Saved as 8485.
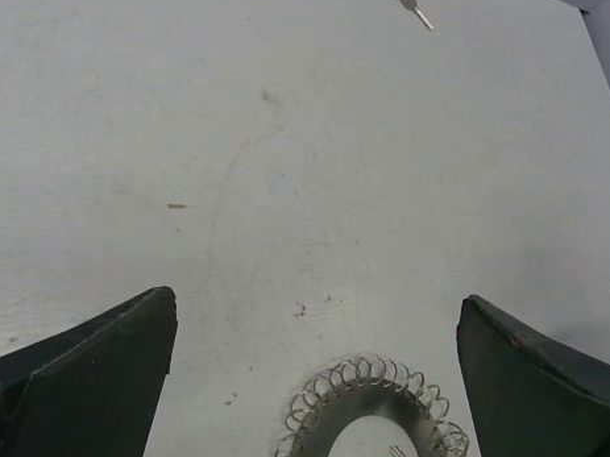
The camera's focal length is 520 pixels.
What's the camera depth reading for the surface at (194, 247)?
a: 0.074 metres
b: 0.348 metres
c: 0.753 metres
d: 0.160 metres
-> b
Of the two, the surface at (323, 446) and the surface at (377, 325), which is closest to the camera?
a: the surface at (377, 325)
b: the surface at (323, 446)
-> b
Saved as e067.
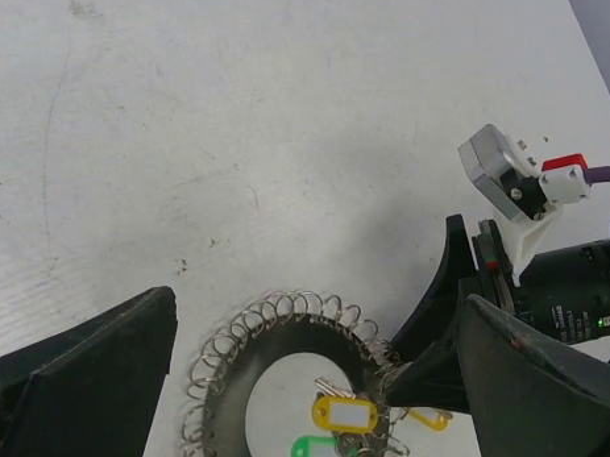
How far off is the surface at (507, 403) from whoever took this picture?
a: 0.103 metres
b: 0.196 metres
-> a
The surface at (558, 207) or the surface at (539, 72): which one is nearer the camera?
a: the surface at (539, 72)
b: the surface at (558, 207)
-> b
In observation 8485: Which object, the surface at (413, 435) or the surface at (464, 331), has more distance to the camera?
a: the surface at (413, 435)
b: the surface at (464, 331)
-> a
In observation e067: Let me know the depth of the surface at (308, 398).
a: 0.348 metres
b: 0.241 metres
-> a
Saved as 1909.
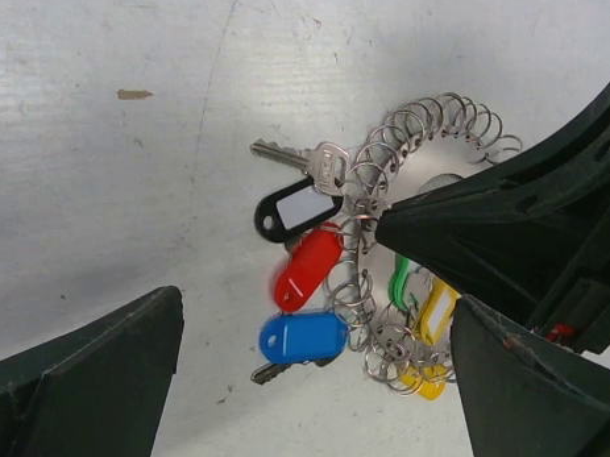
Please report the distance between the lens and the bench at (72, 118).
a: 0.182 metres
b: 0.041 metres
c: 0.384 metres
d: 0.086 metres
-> a
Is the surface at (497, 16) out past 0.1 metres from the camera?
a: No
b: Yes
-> b
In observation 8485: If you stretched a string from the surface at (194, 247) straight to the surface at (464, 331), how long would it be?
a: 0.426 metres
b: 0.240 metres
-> b
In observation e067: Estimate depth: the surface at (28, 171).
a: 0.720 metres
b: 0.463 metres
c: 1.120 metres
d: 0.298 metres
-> d
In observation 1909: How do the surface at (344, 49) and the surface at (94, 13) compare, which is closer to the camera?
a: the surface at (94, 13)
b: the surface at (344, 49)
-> a
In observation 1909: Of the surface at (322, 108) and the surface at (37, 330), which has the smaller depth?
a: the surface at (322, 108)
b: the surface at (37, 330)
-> b
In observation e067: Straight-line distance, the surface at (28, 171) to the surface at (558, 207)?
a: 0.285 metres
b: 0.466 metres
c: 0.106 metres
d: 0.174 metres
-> a
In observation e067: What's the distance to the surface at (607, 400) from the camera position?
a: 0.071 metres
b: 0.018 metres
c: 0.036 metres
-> a
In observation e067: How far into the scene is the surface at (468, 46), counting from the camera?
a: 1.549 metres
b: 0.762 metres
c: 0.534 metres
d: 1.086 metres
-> c
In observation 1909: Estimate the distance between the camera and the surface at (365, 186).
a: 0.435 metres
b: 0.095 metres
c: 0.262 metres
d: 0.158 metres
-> c
